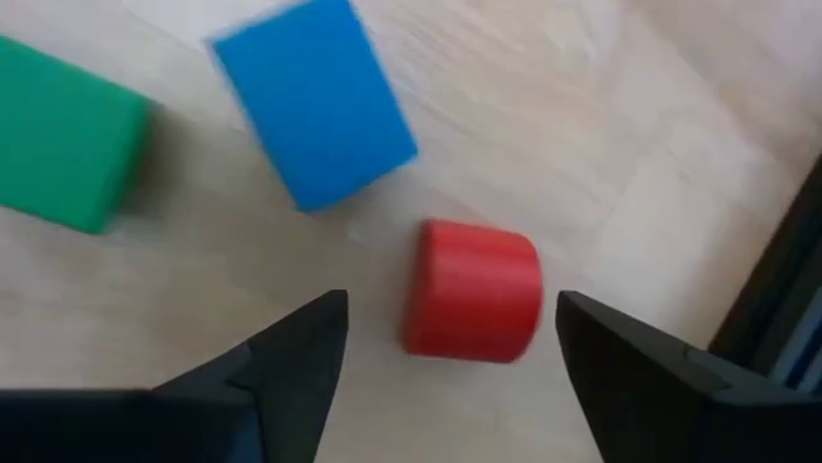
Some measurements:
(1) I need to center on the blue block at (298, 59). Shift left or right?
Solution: left
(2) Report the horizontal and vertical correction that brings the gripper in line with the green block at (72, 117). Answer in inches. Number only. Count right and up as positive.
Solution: [-3, 2]
